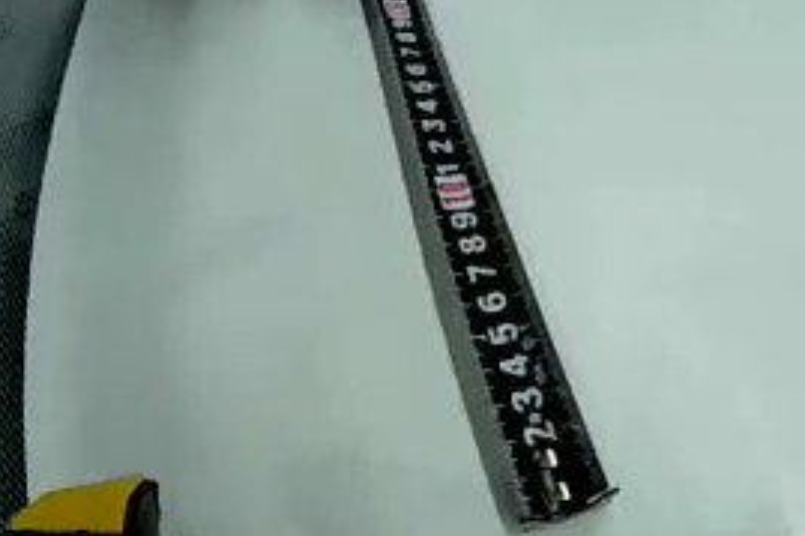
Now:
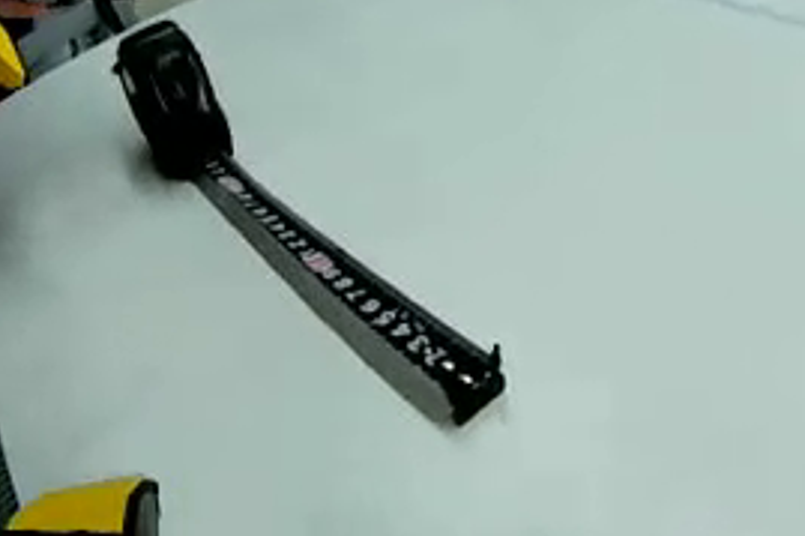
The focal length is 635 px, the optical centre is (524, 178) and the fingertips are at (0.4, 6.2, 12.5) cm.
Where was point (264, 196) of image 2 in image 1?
[428, 43]
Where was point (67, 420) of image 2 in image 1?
[146, 265]
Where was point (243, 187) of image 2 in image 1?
[411, 20]
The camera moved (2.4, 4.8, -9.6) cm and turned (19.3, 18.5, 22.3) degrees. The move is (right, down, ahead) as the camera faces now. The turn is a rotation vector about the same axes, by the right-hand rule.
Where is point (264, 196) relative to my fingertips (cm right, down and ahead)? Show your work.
Same point in image 1: (428, 43)
Lens distortion: small
Without the rotation = (428, 43) rotated by (-19.3, -18.5, -22.3) degrees = (196, 348)
Parallax in y = 348 − 196 = 152 px
Pixels from centre = 348 − 178 = 170 px
Depth = (focal length × move down − pixels from centre × move ahead) / parallax = (635 × 4.8 − 170 × (-9.6)) / 152 = (3048 − (-1632)) / 152 = 4680 / 152 = 30.8 cm
Right of the camera ≈ -13.4 cm
Down from the camera ≈ 0.9 cm
Offset = (right, down, depth) − fingertips = (-13.4, 0.9, 30.8) − (0.4, 6.2, 12.5) = (-13.8, -5.3, 18.3) cm
Between the fingers? no
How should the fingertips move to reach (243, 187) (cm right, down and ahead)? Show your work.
Same point in image 1: (411, 20)
Lens distortion: significant, but it mostly cancels in the depth
Without the rotation = (411, 20) rotated by (-19.3, -18.5, -22.3) degrees = (168, 332)
Parallax in y = 332 − 187 = 145 px
Pixels from centre = 332 − 178 = 154 px
Depth = (focal length × move down − pixels from centre × move ahead) / parallax = (635 × 4.8 − 154 × (-9.6)) / 145 = (3048 − (-1478.4)) / 145 = 4526.4 / 145 = 31.2 cm
Right of the camera ≈ -14.8 cm
Down from the camera ≈ 0.5 cm
Offset = (right, down, depth) − fingertips = (-14.8, 0.5, 31.2) − (0.4, 6.2, 12.5) = (-15.2, -5.7, 18.7) cm
Between the fingers? no
